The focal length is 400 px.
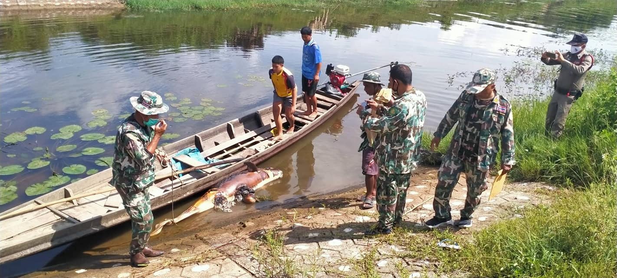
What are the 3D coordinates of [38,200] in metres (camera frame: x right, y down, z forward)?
(-3.38, 0.78, 5.05)

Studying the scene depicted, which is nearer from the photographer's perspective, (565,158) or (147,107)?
(147,107)

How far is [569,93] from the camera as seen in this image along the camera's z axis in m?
6.26

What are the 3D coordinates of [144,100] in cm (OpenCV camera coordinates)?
(-158, -37, 388)

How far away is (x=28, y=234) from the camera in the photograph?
452 cm

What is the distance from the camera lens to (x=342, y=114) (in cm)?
1138

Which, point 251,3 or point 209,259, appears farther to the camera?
point 251,3

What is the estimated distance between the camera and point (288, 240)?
472cm

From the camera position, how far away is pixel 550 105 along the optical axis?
6.60 metres

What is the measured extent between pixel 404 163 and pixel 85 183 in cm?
438

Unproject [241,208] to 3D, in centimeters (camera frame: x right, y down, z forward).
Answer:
(-108, 111, 644)

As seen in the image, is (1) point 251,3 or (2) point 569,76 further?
(1) point 251,3

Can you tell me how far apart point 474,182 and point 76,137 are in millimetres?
7821

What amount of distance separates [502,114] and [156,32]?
17566 millimetres

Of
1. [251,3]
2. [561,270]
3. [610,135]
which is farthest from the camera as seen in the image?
[251,3]

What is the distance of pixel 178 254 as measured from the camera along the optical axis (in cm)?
480

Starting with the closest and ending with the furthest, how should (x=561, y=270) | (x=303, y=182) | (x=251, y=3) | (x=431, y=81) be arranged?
(x=561, y=270) → (x=303, y=182) → (x=431, y=81) → (x=251, y=3)

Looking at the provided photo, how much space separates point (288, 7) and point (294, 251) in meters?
26.9

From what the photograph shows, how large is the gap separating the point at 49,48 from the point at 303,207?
44.4 feet

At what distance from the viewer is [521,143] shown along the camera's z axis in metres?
6.84

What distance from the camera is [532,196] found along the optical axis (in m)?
5.32

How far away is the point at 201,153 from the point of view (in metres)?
7.31

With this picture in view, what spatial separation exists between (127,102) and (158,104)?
24.9ft
